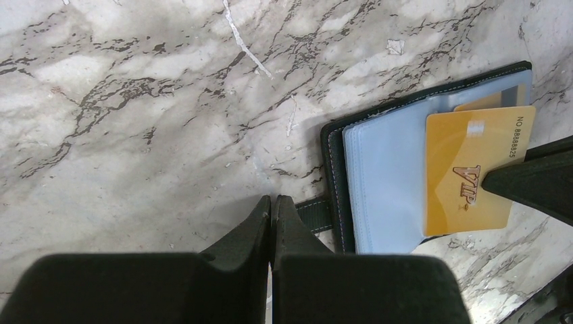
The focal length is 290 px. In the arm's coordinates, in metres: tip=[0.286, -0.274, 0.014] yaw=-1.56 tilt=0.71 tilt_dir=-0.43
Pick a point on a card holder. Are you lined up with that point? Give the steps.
Card holder: pixel (335, 209)
Going straight down, the gripper lands at: (272, 199)
Gap right in the picture ≈ 0.033 m
Gap up in the picture ≈ -0.007 m
Picture right, in the arm's axes = (cos(yaw), sin(yaw)) = (cos(-1.56), sin(-1.56)) = (0.011, -1.000)
Picture up, in the arm's axes = (-sin(yaw), cos(yaw)) = (1.000, 0.011)
Move = gap right × picture right + gap up × picture up = 0.033 × (0.011, -1.000) + (-0.007) × (1.000, 0.011) = (-0.007, -0.033) m
Goal = tip + move = (0.286, -0.274) + (-0.007, -0.033) = (0.279, -0.307) m
Length of the move = √((-0.007)² + (-0.033)²) = 0.034 m
Lined up (within 0.02 m)? 0.034 ≥ 0.02, so no
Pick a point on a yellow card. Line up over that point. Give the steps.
Yellow card: pixel (476, 138)
Going straight down, the gripper lands at: (272, 199)
Gap right in the picture ≈ 0.116 m
Gap up in the picture ≈ 0.029 m
Picture right, in the arm's axes = (cos(yaw), sin(yaw)) = (cos(-1.56), sin(-1.56)) = (0.011, -1.000)
Picture up, in the arm's axes = (-sin(yaw), cos(yaw)) = (1.000, 0.011)
Move = gap right × picture right + gap up × picture up = 0.116 × (0.011, -1.000) + 0.029 × (1.000, 0.011) = (0.030, -0.116) m
Goal = tip + move = (0.286, -0.274) + (0.030, -0.116) = (0.316, -0.390) m
Length of the move = √(0.030² + (-0.116)²) = 0.120 m
Lined up before the move (within 0.02 m)? 0.120 ≥ 0.02, so no
